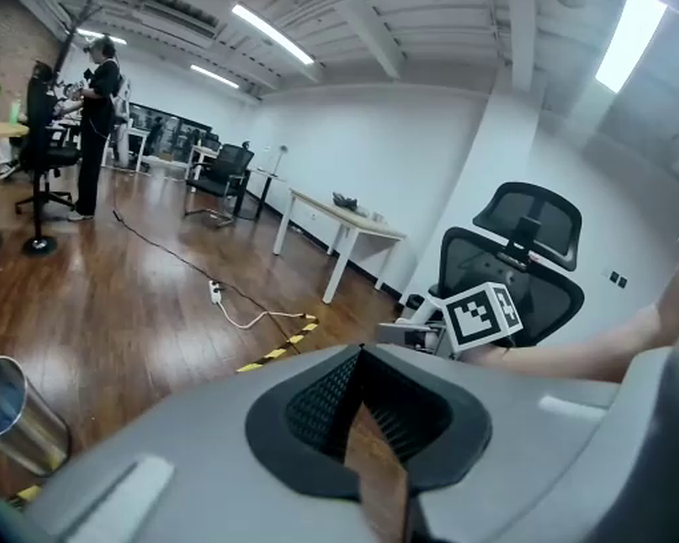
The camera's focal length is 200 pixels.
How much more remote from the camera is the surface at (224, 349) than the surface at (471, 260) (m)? by 0.25 m
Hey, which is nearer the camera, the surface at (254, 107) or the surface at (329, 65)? I'd say the surface at (329, 65).
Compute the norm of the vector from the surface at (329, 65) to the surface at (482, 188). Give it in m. Around 3.48 m, point to point.
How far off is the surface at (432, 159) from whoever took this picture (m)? Approximately 1.90 m.
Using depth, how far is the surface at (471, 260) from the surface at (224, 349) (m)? approx 1.24 m
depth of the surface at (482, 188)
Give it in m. 1.47 m.
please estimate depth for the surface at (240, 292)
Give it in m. Its depth is about 1.41 m.
